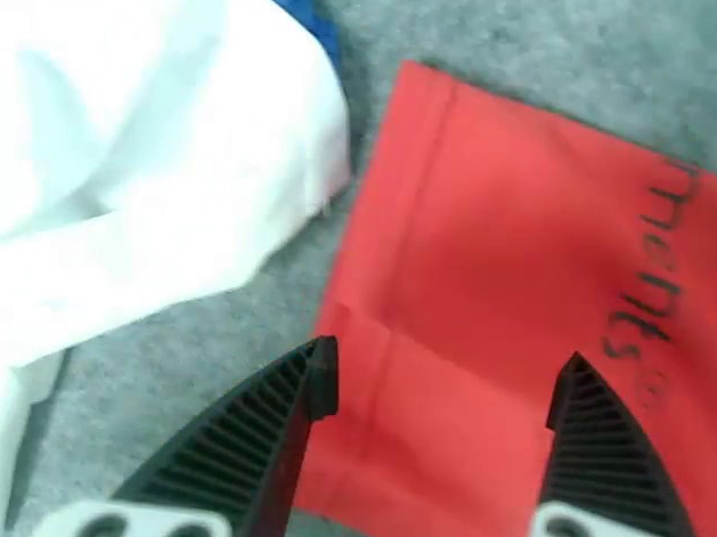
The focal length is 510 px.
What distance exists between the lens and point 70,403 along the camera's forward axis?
193 mm

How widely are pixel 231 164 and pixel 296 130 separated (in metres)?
0.02

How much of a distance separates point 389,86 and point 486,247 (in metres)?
0.06

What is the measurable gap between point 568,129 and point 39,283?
156mm

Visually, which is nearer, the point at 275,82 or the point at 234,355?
the point at 275,82

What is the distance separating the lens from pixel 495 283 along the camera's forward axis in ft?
0.49

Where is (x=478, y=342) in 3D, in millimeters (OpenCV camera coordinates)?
(36, 22, 153)

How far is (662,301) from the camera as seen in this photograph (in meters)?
0.15

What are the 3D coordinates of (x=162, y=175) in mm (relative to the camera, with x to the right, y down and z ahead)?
(-57, -27, 151)

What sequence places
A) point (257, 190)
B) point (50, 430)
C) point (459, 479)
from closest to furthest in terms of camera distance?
point (257, 190), point (459, 479), point (50, 430)

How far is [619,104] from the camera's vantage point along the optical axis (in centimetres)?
15.0

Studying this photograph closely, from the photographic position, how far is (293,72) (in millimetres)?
141

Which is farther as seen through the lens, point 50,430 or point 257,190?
point 50,430

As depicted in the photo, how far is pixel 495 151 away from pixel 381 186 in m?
0.03

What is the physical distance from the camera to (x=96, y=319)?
16.2cm

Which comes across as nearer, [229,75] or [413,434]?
[229,75]

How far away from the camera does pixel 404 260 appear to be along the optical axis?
151 mm

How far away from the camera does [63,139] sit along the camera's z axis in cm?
13.3

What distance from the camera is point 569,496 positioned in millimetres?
81

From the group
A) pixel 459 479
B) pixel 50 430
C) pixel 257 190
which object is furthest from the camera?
pixel 50 430

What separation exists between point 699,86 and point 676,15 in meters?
0.02

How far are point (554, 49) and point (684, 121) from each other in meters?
0.04

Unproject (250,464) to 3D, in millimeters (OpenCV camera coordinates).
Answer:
(-18, 34, 89)
